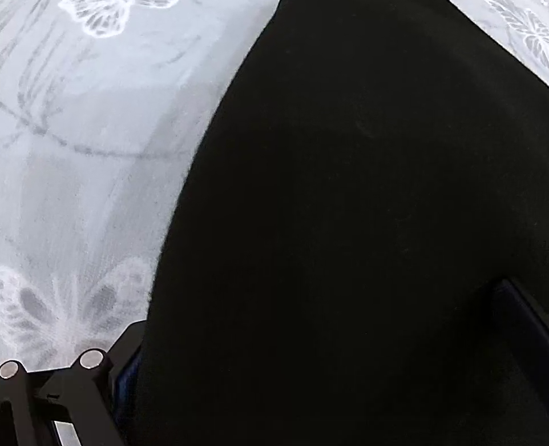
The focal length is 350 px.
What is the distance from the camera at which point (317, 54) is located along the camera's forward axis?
4.97 inches

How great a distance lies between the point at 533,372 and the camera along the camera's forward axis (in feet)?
0.241

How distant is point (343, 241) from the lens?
0.105 m

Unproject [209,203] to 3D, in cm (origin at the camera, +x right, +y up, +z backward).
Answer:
(-2.0, 0.6, -10.4)

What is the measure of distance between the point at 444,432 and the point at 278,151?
0.363 ft

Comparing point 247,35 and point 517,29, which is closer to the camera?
point 247,35

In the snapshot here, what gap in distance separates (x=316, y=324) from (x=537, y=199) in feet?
0.344

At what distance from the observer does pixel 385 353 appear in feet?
0.323

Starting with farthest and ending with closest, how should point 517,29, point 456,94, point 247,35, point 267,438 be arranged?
point 517,29
point 247,35
point 456,94
point 267,438

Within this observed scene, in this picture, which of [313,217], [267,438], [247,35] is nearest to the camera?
[267,438]

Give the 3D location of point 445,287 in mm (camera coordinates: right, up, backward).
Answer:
(55, -23, -105)

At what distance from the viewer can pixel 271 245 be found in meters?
0.102

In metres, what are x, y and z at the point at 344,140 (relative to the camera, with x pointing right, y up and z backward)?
(0.023, 0.028, -0.115)

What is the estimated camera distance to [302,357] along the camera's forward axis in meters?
0.094

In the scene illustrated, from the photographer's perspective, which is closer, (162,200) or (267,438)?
(267,438)

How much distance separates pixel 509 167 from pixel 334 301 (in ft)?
0.298

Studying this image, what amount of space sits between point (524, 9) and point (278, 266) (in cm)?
43.1

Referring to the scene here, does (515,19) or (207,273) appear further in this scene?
(515,19)

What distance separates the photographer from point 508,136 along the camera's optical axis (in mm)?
122

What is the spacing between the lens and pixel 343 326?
0.323 feet

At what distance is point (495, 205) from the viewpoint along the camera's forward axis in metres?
0.113

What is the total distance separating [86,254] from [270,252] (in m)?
0.069
